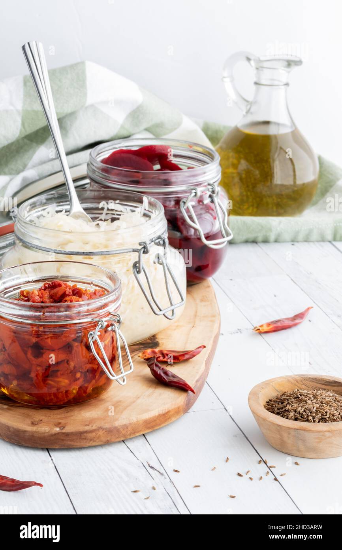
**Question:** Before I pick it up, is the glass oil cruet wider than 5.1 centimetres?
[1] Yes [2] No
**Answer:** 1

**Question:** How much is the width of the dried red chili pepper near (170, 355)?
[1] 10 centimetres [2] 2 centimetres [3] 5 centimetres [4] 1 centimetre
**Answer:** 4

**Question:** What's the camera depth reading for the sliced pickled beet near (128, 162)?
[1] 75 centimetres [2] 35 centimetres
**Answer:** 1

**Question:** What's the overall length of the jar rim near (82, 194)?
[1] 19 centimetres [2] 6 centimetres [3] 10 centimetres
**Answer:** 3

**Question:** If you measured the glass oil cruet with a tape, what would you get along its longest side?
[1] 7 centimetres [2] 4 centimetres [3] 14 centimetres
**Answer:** 3

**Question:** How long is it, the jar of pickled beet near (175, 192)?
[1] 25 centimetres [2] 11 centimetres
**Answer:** 2

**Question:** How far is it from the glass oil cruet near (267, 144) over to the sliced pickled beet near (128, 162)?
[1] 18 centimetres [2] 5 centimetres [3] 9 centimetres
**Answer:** 1

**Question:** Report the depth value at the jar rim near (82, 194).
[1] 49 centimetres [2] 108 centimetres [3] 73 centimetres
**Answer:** 3

